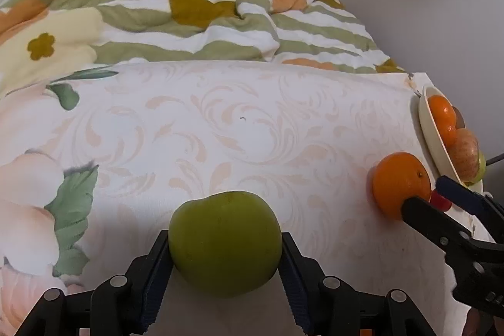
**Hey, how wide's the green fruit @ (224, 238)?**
0.047 m

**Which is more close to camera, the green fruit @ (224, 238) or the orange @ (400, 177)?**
The green fruit

